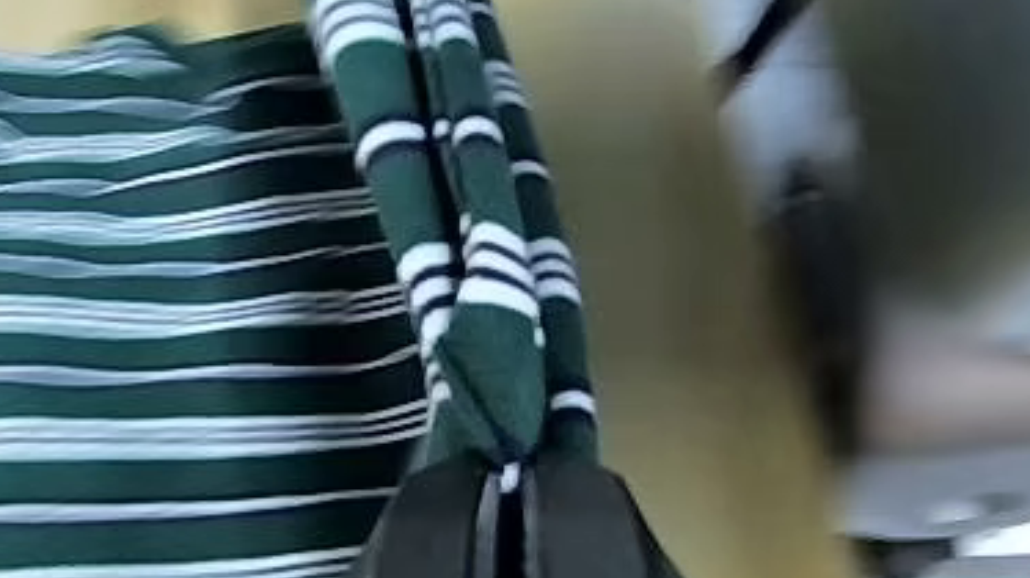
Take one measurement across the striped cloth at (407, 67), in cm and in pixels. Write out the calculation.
Actual span ≈ 2.7 cm
Edges: (334, 89), (503, 41)
Span in the image = sqrt((503 - 334)^2 + (89 - 41)^2) = 176 px
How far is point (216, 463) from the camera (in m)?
0.19
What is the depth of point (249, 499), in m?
0.19
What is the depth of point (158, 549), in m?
0.18
